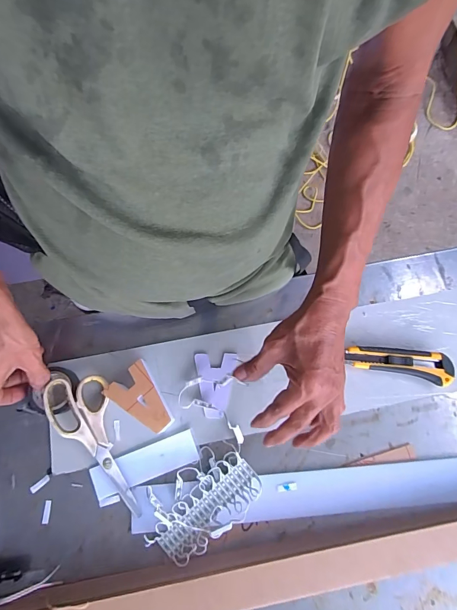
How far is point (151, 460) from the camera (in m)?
0.438
